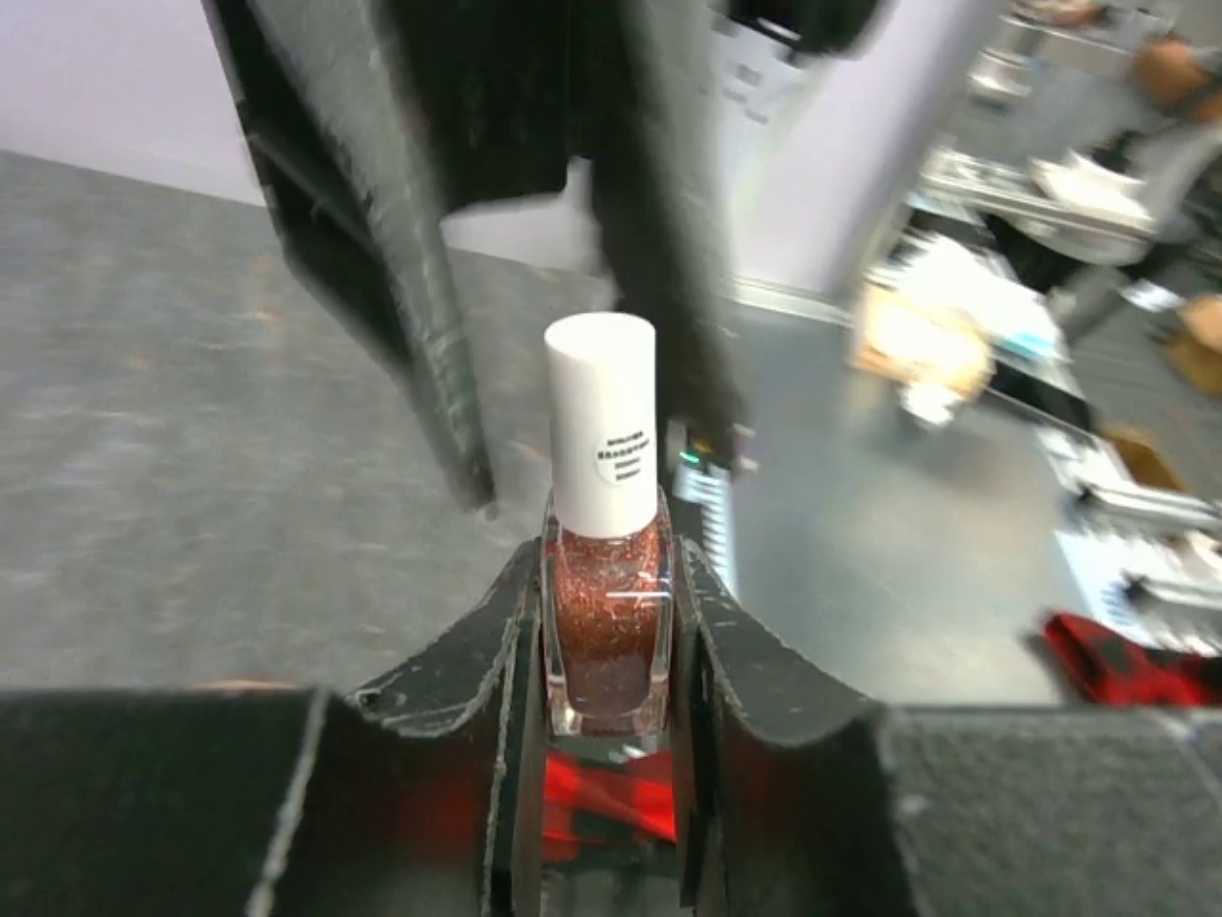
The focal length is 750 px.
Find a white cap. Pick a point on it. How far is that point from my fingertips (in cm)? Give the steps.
Where the fingertips would meet: at (613, 555), depth: about 14.9 cm
White cap: at (600, 421), depth: about 10.1 cm
Ahead = object depth - fingertip depth = 10.1 - 14.9 = -4.8 cm
Right of the fingertips: about -0.1 cm
Down from the fingertips: about -2.4 cm
Total distance = sqrt(ahead^2 + right^2 + down^2) = sqrt((-4.8)^2 + (-0.1)^2 + (-2.4)^2) = 5.4 cm
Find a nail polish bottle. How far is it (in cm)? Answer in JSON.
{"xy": [608, 621], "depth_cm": 10.9}
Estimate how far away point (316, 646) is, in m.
0.477
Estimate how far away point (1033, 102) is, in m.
1.294
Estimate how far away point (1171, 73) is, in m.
1.183
